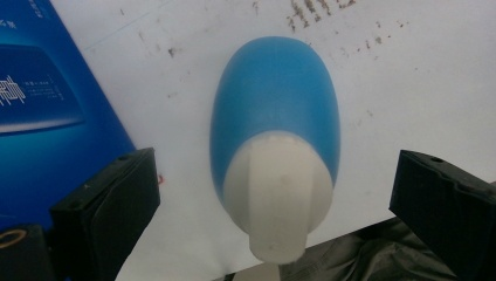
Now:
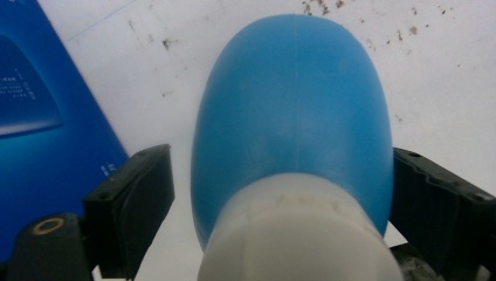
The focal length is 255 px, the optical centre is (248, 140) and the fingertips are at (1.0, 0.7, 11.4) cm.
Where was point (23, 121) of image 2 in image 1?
[55, 117]
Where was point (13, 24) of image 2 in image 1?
[43, 36]
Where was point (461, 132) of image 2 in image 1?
[421, 125]
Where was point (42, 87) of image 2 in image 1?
[68, 89]
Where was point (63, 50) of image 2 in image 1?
[81, 58]
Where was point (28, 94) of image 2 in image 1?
[58, 95]
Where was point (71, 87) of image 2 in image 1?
[89, 90]
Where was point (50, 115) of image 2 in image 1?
[75, 113]
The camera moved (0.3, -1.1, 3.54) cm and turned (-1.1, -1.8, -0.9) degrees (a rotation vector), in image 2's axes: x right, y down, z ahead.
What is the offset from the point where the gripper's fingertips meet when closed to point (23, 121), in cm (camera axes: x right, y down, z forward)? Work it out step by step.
In image 1: (55, 117)
Lens distortion: small
With the camera's turn undone = (55, 117) rotated by (1.1, 1.8, 0.9) degrees = (67, 110)
Parallax in x = 67 - 23 = 44 px
Pixels from centre = 67 - 248 = -181 px
Depth = (focal length * move right - pixels from centre * move ahead) / parallax = (255 * 0.3 - (-181) * 3.54) / 44 = (76.5 - (-640.74)) / 44 = 717.24 / 44 = 16.3 cm
Right of the camera = (x - centre x) * depth / focal length = (23 - 248) * 16.3 / 255 = -14.4 cm
Down from the camera = (y - centre y) * depth / focal length = (121 - 140) * 16.3 / 255 = -1.2 cm
Offset = (right, down, depth) - fingertips = (-14.4, -1.2, 16.3) - (1.0, 0.7, 11.4) = (-15.4, -1.9, 4.9) cm
Would closing now pinch that exact spot? no
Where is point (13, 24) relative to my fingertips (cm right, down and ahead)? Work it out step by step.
In image 1: (43, 36)
Lens distortion: small
With the camera's turn undone = (43, 36) rotated by (1.1, 1.8, 0.9) degrees = (56, 30)
Parallax in x = 56 - 13 = 43 px
Pixels from centre = 56 - 248 = -192 px
Depth = (focal length * move right - pixels from centre * move ahead) / parallax = (255 * 0.3 - (-192) * 3.54) / 43 = (76.5 - (-679.68)) / 43 = 756.18 / 43 = 17.6 cm
Right of the camera = (x - centre x) * depth / focal length = (13 - 248) * 17.6 / 255 = -16.2 cm
Down from the camera = (y - centre y) * depth / focal length = (24 - 140) * 17.6 / 255 = -8.0 cm
Offset = (right, down, depth) - fingertips = (-16.2, -8.0, 17.6) - (1.0, 0.7, 11.4) = (-17.2, -8.7, 6.2) cm
Would closing now pinch that exact spot? no
